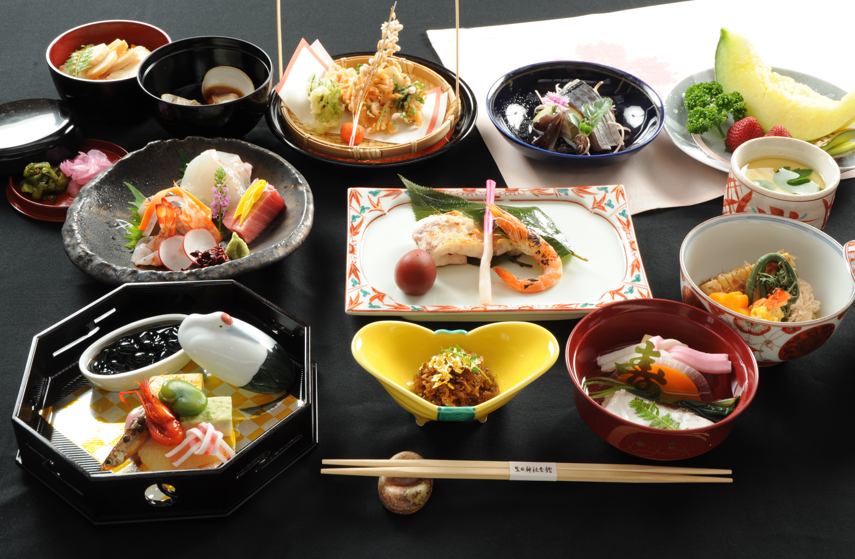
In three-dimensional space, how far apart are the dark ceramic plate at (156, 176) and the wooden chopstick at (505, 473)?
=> roughly 37.9 cm
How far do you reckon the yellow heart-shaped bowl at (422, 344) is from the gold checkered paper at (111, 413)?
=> roughly 19.7 cm
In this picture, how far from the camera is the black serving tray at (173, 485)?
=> roughly 46.1 cm
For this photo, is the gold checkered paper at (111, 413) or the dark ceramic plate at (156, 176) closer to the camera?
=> the gold checkered paper
